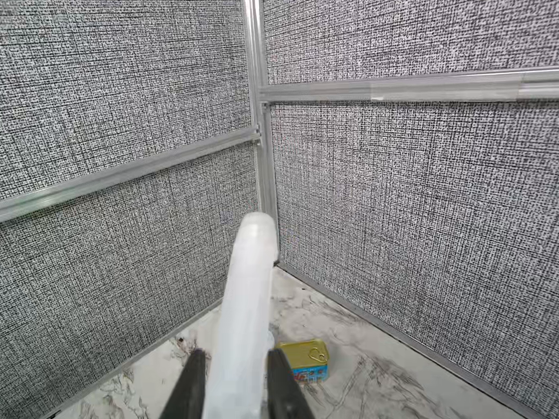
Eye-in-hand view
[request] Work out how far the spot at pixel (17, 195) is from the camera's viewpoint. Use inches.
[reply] Its depth is about 15.8 in.
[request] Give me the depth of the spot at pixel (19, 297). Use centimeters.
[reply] That's 44.0 cm.
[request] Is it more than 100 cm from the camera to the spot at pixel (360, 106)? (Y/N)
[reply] N.
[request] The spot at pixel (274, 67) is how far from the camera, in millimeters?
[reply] Maybe 670 mm.
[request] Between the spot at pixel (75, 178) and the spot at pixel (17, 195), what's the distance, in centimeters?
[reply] Best guess: 9.1 cm.
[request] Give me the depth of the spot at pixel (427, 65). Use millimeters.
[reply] Estimated at 466 mm.
